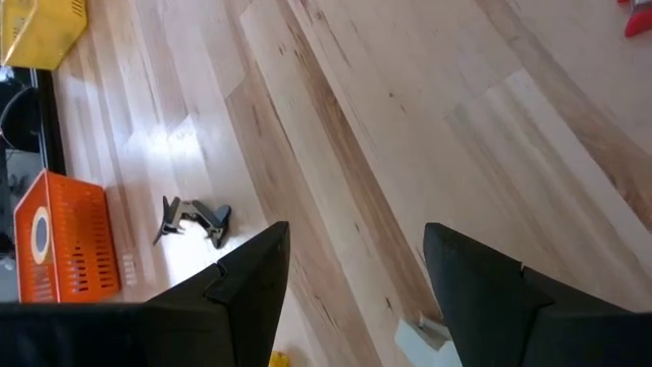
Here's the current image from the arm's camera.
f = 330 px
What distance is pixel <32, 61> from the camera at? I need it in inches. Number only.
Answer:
18.5
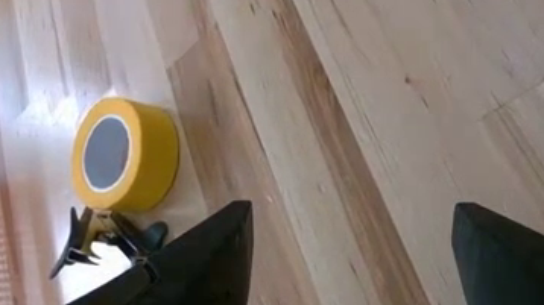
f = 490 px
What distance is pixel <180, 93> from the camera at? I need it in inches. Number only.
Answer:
10.9
